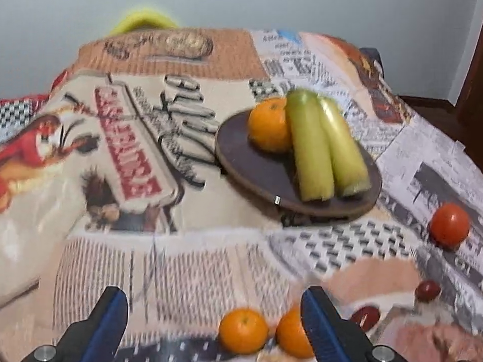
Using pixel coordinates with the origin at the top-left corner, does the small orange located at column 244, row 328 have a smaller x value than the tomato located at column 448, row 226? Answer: Yes
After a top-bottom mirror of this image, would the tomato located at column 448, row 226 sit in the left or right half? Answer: Right
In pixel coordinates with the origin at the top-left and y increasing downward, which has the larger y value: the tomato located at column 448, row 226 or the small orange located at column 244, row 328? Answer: The small orange
